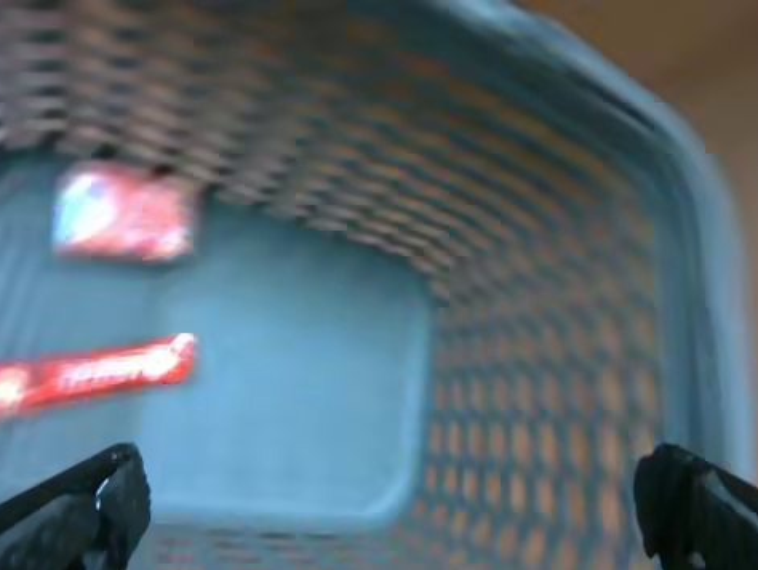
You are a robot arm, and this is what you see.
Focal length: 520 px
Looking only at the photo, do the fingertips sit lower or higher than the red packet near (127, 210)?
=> lower
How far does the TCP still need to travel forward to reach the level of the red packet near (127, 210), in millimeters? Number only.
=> 252
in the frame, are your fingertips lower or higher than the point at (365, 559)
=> higher
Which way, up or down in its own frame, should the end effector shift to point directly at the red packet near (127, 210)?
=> down
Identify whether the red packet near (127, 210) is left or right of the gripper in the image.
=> left
